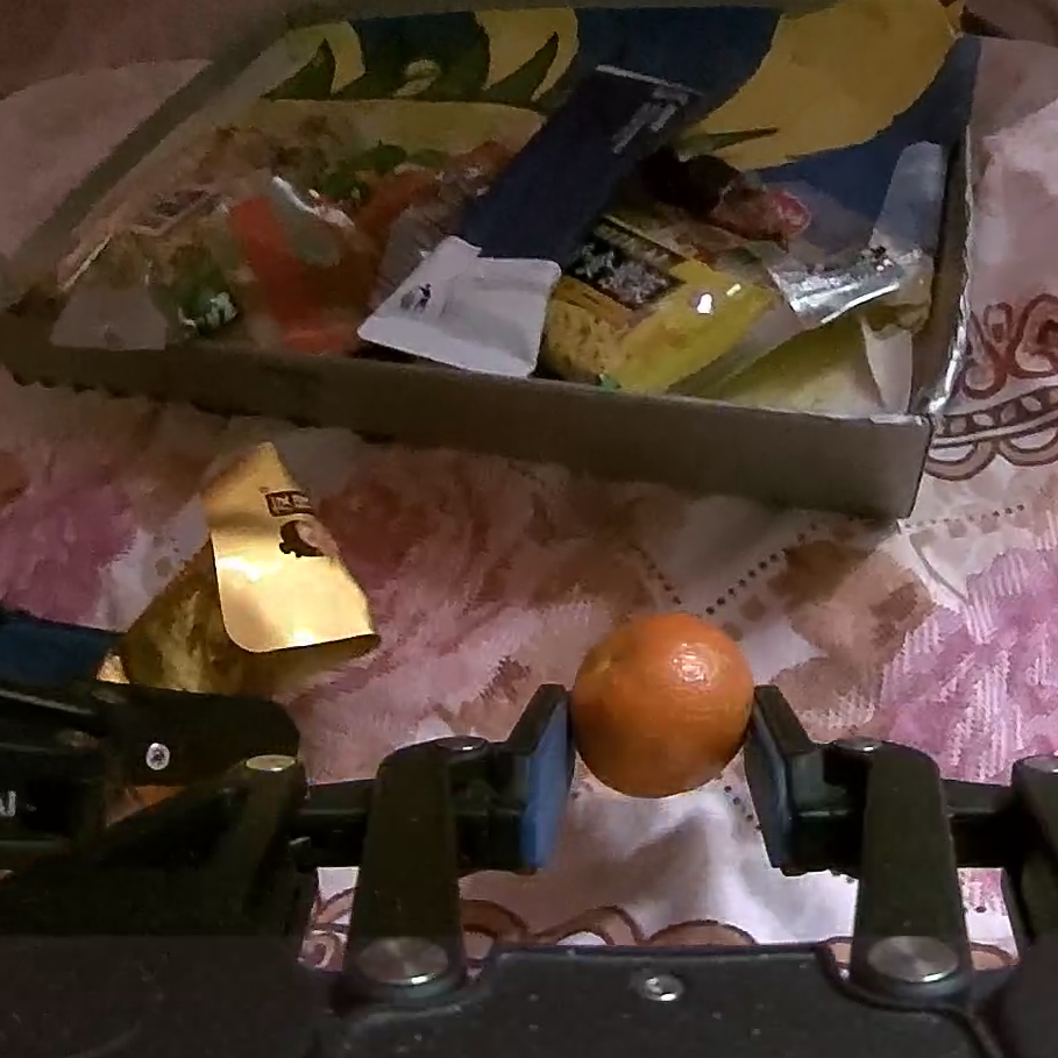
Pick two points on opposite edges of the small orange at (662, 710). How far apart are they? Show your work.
Physical size ≈ 2.8 cm
Edge pixels: (662, 615), (662, 796)
Size in pixels = 796 − 615 = 181 px
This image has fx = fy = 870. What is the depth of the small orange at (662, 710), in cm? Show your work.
Depth = focal length × physical size ÷ size in pixels = 870 × 2.8 ÷ 181 = 13.5 cm
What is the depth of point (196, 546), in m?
0.225
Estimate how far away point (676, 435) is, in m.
0.205
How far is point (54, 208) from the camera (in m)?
0.323
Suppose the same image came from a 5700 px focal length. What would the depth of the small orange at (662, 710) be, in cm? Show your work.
Depth = focal length × physical size ÷ size in pixels = 5700 × 2.8 ÷ 181 = 88.2 cm
